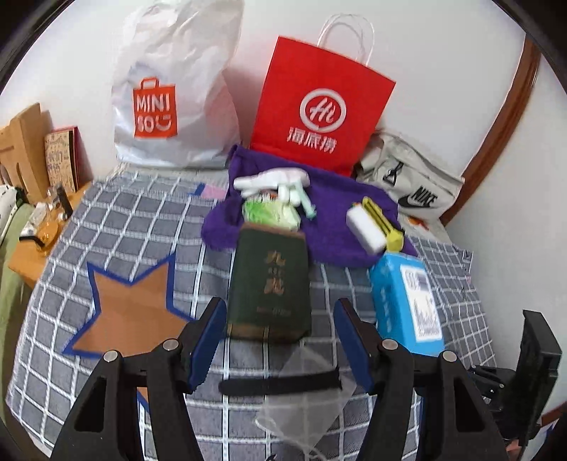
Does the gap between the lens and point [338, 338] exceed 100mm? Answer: yes
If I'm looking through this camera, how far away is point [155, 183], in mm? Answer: ~317mm
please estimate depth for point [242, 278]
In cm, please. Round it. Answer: ~20cm
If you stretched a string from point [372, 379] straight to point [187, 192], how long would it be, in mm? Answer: ~352mm
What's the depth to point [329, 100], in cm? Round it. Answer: ~32cm
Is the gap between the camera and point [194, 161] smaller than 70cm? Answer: yes
